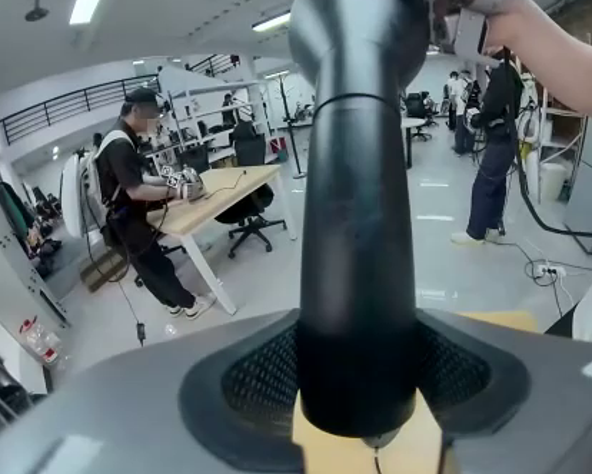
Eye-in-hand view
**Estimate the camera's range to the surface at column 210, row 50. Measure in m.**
approximately 3.45 m

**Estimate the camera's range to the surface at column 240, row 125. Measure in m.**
approximately 1.91 m

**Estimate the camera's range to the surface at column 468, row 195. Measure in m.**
approximately 1.97 m

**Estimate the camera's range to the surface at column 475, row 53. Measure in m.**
approximately 0.12 m

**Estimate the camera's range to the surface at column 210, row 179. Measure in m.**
approximately 1.90 m

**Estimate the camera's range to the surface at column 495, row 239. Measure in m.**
approximately 1.33 m

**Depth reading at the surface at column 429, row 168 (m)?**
approximately 2.84 m

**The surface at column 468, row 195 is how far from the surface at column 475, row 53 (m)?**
approximately 2.62 m

